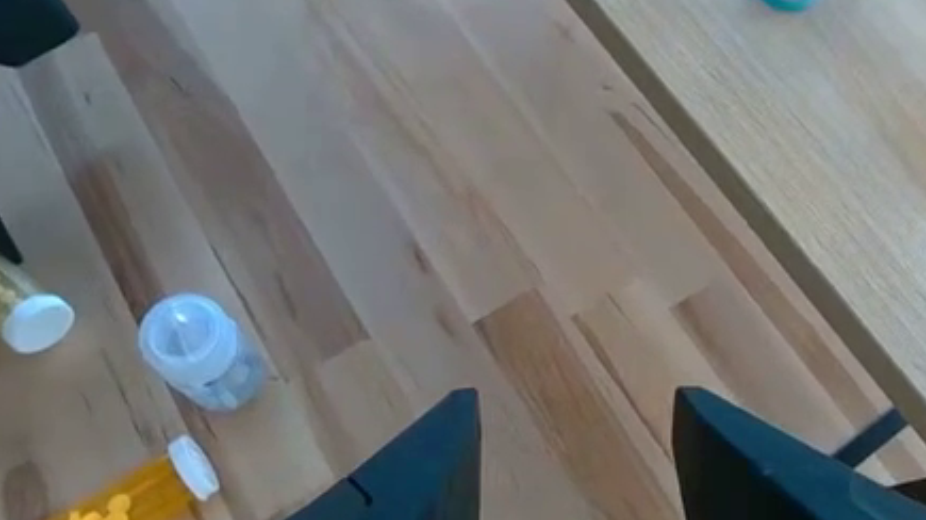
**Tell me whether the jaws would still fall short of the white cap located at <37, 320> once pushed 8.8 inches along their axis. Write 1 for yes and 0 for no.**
0

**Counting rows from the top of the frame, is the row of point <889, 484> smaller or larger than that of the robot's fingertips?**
larger

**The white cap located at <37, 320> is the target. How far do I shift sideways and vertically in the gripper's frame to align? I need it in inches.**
8.8 inches to the left, 2.3 inches down

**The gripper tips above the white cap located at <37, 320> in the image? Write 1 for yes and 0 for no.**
0

